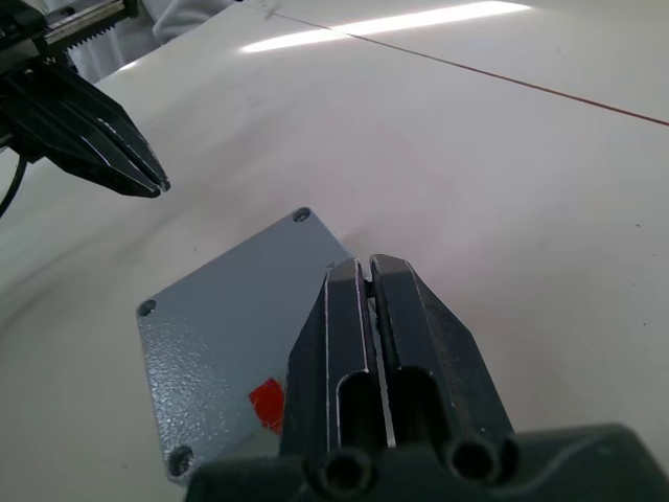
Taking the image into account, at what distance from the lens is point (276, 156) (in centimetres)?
28.6

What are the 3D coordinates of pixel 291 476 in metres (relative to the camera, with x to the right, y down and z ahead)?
(-0.006, 0.030, 0.053)

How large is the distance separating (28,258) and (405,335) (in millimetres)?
292

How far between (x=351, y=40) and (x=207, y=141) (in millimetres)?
185

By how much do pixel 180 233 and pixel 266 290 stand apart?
143mm

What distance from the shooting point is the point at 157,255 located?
24.1 cm

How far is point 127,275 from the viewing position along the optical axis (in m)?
0.235

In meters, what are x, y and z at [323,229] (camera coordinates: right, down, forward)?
(-0.004, -0.007, 0.144)

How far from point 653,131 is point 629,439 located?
0.751 feet

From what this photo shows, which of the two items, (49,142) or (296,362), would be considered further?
(49,142)

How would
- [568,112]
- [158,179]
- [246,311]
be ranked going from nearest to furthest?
[246,311], [158,179], [568,112]

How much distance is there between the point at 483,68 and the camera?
305 millimetres

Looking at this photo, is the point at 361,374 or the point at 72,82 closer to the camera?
the point at 361,374

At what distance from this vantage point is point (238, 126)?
32.9 cm

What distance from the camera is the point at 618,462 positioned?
0.048 metres

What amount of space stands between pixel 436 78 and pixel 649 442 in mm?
265

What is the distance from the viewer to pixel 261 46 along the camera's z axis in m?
0.443

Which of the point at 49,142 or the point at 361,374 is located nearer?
the point at 361,374

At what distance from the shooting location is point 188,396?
109mm

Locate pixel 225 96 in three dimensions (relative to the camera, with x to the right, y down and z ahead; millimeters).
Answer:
(-100, -138, 372)

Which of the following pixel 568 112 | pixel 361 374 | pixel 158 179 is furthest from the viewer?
pixel 568 112

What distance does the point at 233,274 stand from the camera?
139 mm

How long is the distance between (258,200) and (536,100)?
187 mm
